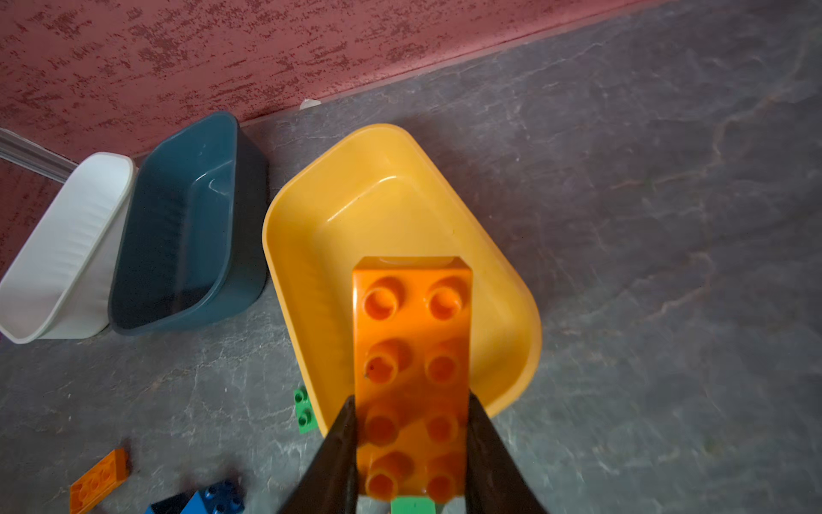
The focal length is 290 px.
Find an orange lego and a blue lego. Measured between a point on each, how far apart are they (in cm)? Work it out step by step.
Orange lego: at (412, 295), depth: about 7.7 cm
Blue lego: at (218, 498), depth: about 24.9 cm
Offset in the image plane: about 25.1 cm
Depth offset = 24.9 - 7.7 = 17.2 cm
Total distance = sqrt(offset in the image plane^2 + depth offset^2) = sqrt(25.1^2 + 17.2^2) = 30.4 cm
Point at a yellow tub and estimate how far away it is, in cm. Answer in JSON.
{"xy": [372, 200], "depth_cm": 31.6}
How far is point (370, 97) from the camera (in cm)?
37.8
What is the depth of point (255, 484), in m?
0.263
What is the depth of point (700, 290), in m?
0.207
